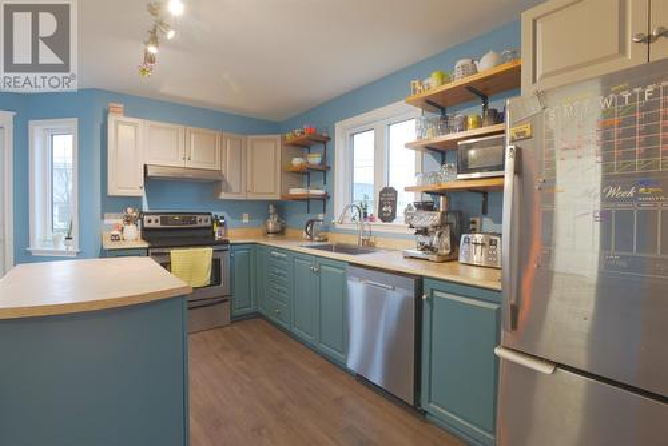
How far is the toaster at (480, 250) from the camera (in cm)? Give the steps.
Edges: (458, 250), (501, 250)
Real size ≈ 25.8 cm
Apparent size = 501 − 458 = 43 px
Focal length ≈ 330 px
Distance = focal length × real size / apparent size = 330 × 25.8 / 43 = 198.0 cm
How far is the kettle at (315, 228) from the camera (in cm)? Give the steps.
Edges: (315, 218), (315, 241)
Real size ≈ 26.3 cm
Apparent size = 241 − 218 = 23 px
Distance = focal length × real size / apparent size = 330 × 26.3 / 23 = 377.3 cm
